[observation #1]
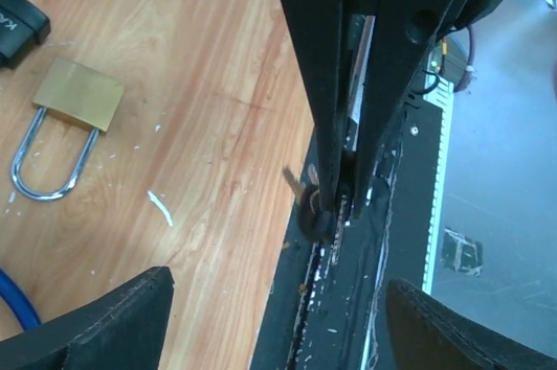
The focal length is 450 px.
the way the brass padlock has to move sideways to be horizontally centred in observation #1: right.
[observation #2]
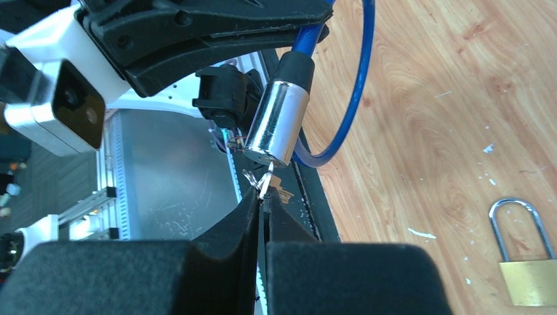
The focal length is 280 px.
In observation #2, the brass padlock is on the right.
